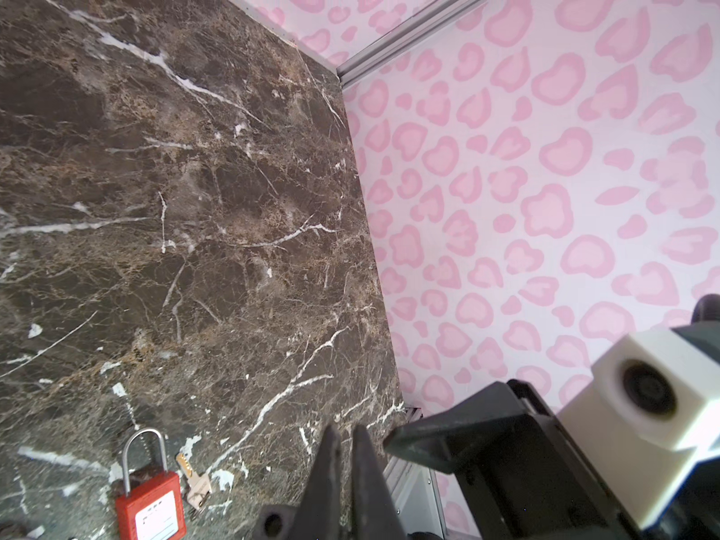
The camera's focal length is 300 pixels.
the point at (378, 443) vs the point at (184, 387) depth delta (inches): 10.5
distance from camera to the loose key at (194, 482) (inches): 10.4
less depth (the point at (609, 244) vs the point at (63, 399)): point at (63, 399)
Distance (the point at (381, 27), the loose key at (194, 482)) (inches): 27.9
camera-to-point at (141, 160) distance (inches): 10.6
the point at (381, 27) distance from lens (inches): 22.6
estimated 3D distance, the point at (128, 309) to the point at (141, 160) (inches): 5.1
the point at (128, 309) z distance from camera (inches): 9.5
